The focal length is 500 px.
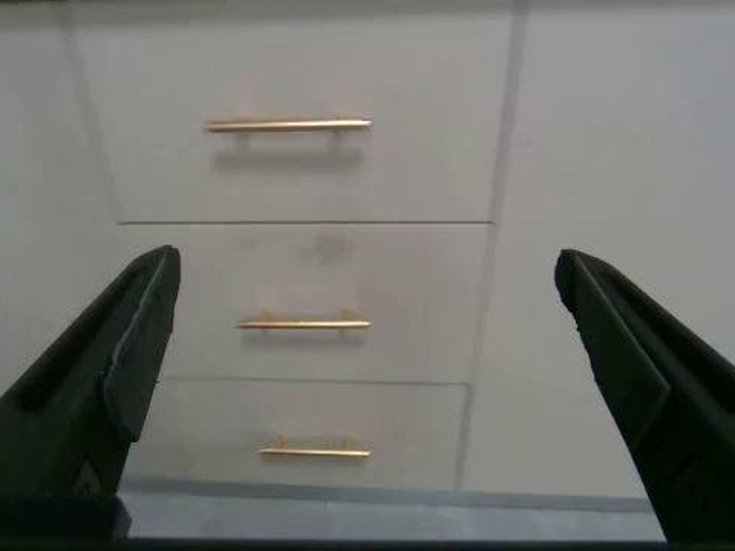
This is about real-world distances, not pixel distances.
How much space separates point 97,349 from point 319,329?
51.4cm

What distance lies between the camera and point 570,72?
1.415 feet

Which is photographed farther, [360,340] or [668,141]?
[360,340]

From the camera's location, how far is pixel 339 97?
44.2 centimetres

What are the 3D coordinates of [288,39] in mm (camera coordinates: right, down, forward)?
(-67, -199, 415)

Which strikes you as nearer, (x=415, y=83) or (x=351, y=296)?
(x=415, y=83)

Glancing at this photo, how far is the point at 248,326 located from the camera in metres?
0.583

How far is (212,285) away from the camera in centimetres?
56.1

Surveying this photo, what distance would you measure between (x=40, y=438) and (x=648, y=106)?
0.507 meters

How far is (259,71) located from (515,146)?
0.240m

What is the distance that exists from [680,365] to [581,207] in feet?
1.461

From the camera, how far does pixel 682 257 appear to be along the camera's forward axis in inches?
21.05

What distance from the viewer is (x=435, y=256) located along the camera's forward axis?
0.535 meters

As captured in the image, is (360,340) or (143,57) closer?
(143,57)

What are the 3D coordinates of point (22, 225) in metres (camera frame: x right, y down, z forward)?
(-0.378, -0.055, 0.521)

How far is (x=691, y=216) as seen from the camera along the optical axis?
507 mm

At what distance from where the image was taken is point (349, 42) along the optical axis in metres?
0.417

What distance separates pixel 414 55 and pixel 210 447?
608 millimetres

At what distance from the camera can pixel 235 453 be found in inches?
29.21

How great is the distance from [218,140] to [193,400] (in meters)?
0.379

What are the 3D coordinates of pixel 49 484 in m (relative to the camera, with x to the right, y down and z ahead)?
(-0.044, 0.029, 0.066)
